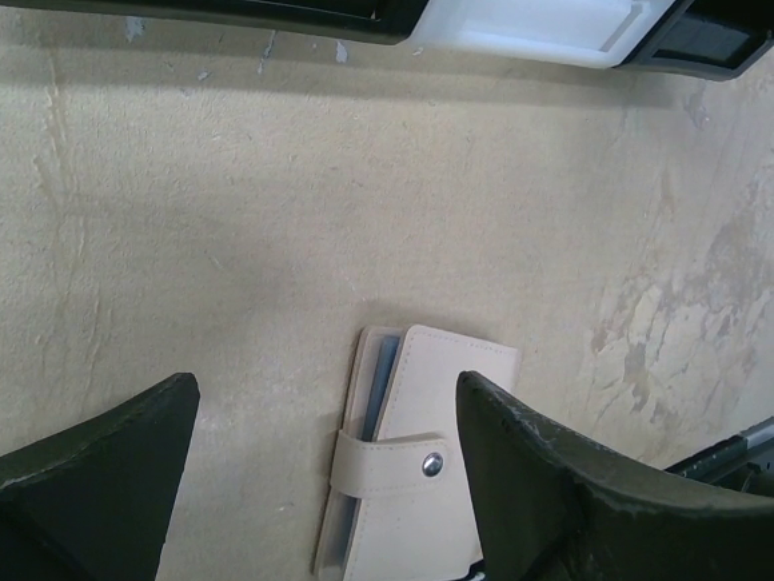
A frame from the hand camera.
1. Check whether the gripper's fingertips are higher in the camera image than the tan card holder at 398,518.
Yes.
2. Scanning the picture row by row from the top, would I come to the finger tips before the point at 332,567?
Yes.
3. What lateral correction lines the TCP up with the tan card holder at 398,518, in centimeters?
Right 2.6 cm.
